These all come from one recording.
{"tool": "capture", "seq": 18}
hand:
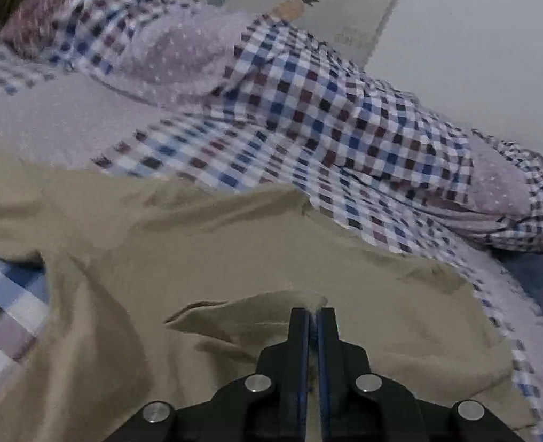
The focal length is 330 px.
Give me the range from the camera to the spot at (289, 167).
61 cm
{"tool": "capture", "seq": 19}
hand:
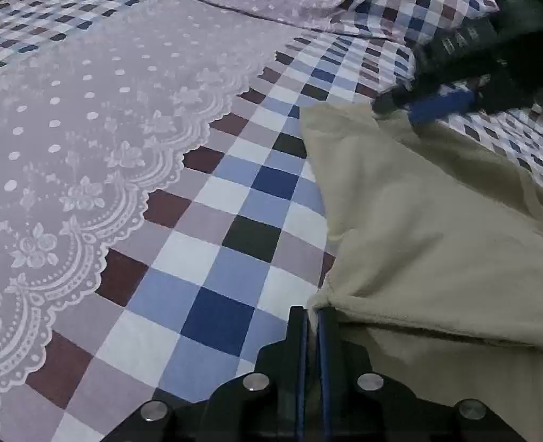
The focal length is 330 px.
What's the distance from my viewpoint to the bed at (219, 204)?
17 cm
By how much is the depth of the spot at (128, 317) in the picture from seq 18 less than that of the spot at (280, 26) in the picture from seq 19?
23 cm
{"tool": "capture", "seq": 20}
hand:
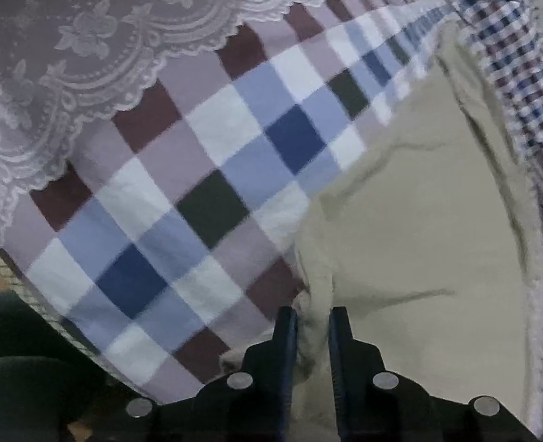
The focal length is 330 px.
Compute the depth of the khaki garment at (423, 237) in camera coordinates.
20 cm
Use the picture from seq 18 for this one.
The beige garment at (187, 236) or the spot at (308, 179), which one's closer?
the beige garment at (187, 236)
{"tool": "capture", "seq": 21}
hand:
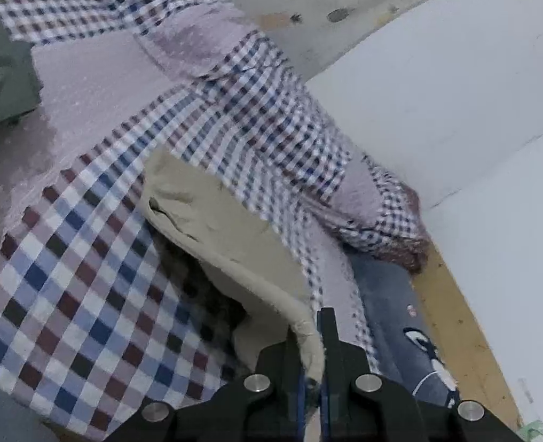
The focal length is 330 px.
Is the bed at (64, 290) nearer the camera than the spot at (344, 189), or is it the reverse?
the bed at (64, 290)
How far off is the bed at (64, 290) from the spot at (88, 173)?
18 cm
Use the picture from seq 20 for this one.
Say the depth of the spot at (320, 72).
16 cm
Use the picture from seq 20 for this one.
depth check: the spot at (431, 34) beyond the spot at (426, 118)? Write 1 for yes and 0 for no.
1
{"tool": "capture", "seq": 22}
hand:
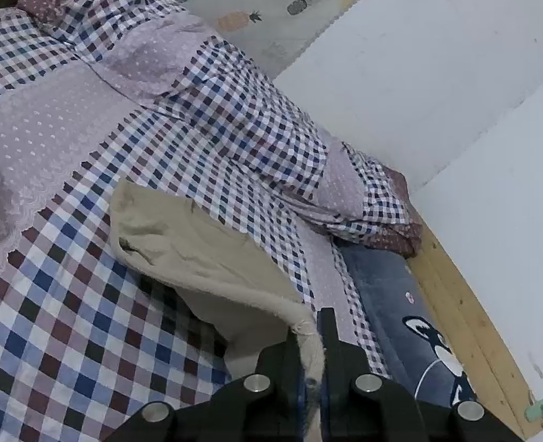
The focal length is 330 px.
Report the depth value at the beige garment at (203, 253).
66 cm
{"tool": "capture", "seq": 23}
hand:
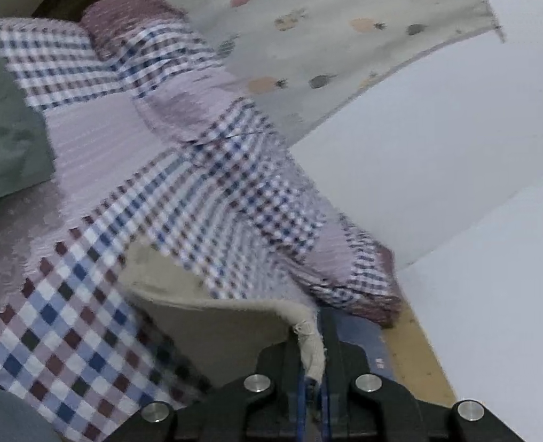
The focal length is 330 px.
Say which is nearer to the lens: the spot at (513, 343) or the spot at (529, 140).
the spot at (513, 343)
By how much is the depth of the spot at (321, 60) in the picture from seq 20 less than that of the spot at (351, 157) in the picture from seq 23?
154 cm
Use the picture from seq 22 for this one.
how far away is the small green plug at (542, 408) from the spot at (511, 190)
111 cm
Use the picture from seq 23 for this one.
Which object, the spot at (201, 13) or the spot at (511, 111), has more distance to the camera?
the spot at (511, 111)
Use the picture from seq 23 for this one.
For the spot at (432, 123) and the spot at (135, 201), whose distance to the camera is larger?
the spot at (432, 123)
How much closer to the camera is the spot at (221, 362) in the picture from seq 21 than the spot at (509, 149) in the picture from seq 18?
44 cm
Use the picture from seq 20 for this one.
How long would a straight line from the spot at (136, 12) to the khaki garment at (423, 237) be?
21 cm
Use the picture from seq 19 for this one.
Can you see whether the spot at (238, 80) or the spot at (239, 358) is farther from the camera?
the spot at (238, 80)
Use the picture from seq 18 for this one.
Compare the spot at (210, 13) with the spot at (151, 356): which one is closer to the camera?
the spot at (151, 356)
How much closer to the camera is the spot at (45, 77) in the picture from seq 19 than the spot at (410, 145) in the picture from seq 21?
144 cm
